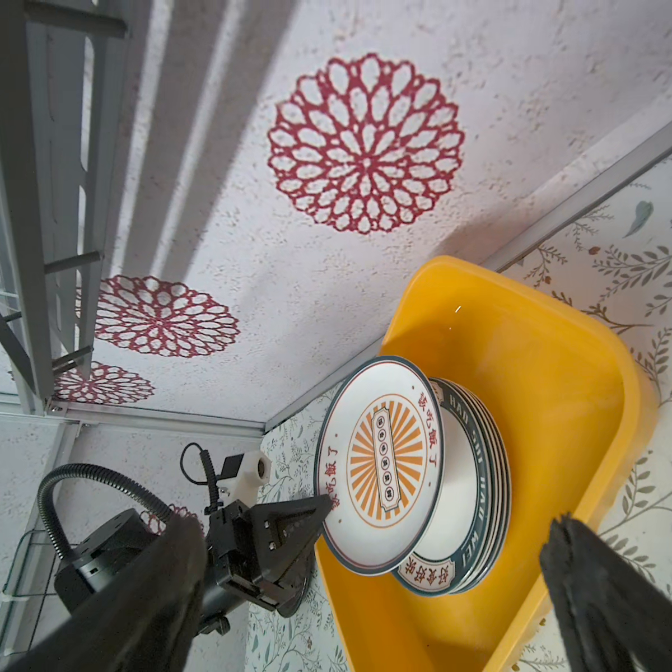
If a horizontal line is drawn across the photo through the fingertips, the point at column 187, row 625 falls below it.
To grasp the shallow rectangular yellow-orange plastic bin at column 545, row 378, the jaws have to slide right.
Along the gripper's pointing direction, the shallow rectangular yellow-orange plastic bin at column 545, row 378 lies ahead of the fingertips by 20.4 centimetres.
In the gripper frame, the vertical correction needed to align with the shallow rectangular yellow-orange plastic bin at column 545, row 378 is 9.3 centimetres down.
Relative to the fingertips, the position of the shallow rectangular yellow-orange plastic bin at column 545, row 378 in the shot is higher.
